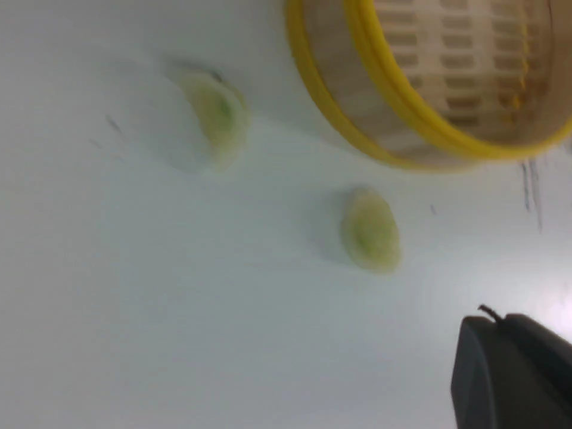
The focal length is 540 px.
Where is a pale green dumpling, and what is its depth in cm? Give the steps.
Position in the image: (370, 228)
Endpoints: (365, 188), (374, 271)
Apparent span = sqrt((374 - 365)^2 + (271 - 188)^2) = 83 px
Physical span ≈ 5.2 cm
Depth = focal length * physical span / apparent span = 540 * 5.2 / 83 = 33.8 cm
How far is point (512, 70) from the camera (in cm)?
36.0
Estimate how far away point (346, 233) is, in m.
0.327
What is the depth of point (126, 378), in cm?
25.1
